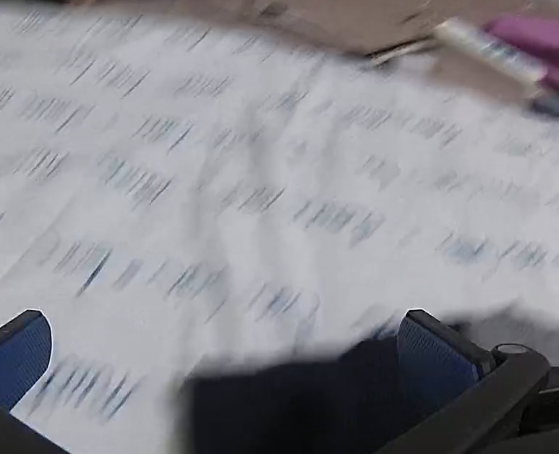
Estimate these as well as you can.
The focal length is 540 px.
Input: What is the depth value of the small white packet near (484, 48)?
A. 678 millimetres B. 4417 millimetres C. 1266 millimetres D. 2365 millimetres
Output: A. 678 millimetres
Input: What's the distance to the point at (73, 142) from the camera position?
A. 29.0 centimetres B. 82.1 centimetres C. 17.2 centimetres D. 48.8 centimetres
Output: A. 29.0 centimetres
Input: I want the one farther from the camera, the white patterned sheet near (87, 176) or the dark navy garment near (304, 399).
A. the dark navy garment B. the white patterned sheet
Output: B. the white patterned sheet
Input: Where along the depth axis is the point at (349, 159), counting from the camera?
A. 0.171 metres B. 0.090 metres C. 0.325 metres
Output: C. 0.325 metres
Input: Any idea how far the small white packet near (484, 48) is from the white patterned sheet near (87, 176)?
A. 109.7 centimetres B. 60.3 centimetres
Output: B. 60.3 centimetres
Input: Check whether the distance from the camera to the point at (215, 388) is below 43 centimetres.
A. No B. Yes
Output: B. Yes
